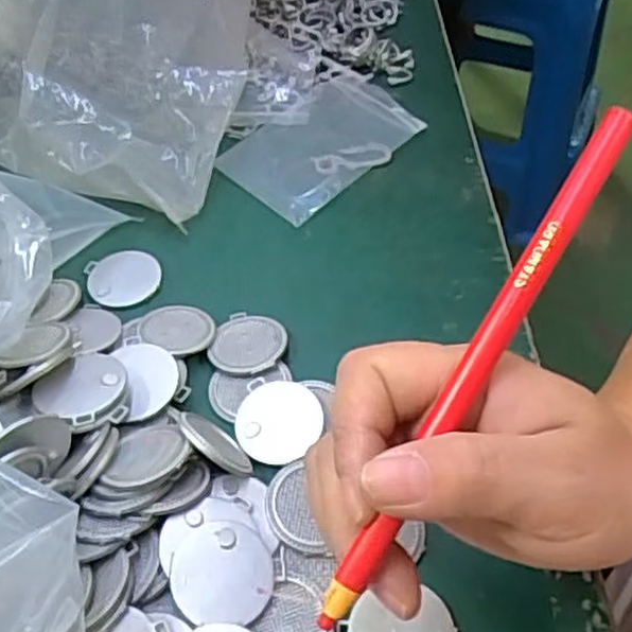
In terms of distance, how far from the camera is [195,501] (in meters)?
0.316

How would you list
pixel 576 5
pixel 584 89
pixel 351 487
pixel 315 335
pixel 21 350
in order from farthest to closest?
pixel 584 89, pixel 576 5, pixel 315 335, pixel 21 350, pixel 351 487

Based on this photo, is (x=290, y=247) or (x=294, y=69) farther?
(x=294, y=69)

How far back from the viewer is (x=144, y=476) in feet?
1.008

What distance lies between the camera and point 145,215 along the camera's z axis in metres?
0.453

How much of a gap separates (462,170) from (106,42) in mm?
269

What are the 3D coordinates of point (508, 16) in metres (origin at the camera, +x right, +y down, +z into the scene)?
(0.287, -0.448, 1.114)

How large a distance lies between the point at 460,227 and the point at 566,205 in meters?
0.242

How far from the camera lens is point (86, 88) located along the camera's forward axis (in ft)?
1.676

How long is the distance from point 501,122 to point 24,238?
1.456 metres

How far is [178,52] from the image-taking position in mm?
552

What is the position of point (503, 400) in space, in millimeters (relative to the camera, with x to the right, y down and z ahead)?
(52, 23, 211)

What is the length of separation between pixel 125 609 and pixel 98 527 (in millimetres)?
33

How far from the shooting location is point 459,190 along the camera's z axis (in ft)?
1.538

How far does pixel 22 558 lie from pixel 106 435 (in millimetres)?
96

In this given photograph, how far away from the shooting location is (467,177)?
474 mm

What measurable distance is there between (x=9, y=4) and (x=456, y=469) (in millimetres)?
458

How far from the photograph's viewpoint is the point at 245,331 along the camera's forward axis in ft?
1.293

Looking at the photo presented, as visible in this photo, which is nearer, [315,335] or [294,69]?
[315,335]

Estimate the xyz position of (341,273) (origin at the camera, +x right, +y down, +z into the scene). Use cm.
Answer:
(1.5, -2.4, 42.2)

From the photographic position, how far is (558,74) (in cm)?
122.3

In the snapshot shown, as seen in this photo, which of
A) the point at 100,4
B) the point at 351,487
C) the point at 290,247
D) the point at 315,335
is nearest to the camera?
the point at 351,487

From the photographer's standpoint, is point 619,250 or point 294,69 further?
point 619,250
